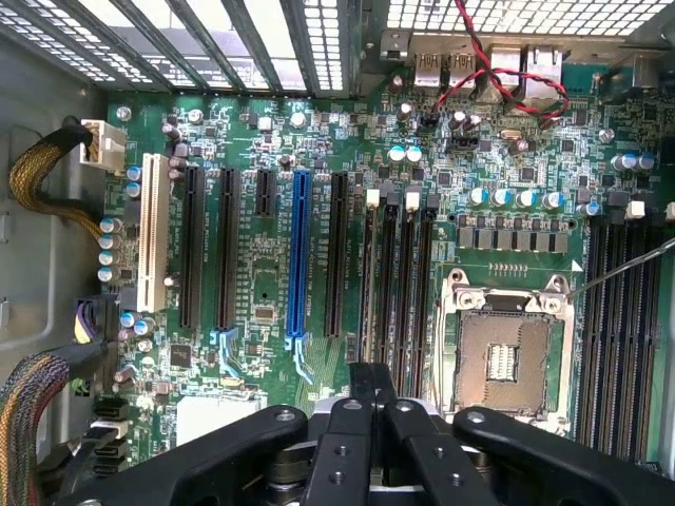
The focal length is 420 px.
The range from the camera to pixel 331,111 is 23 cm.
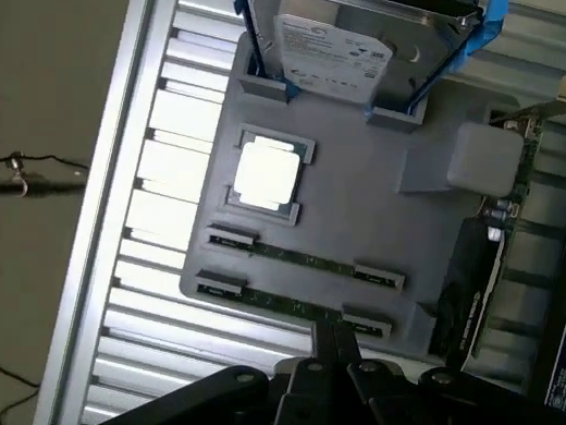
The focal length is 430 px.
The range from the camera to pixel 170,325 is 34 cm.
